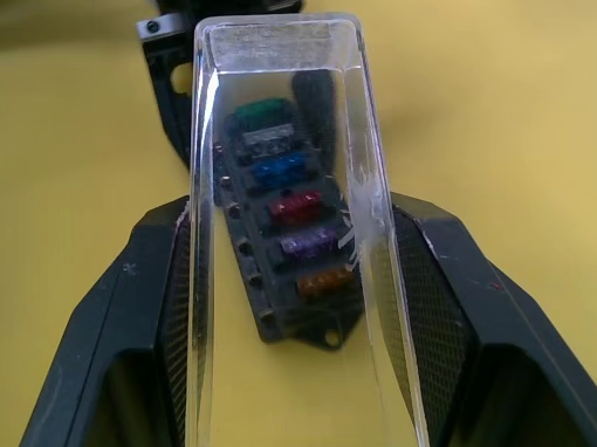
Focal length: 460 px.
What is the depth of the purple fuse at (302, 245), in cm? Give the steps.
True span ≈ 2.0 cm
Edges: (282, 252), (337, 236)
Span in the image = √((337 - 282)² + (252 - 236)²) = 57 px
Distance = focal length × true span / span in the image = 460 × 2.0 / 57 = 16.1 cm
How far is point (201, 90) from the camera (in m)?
0.11
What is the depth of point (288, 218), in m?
0.16
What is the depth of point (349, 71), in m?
0.12
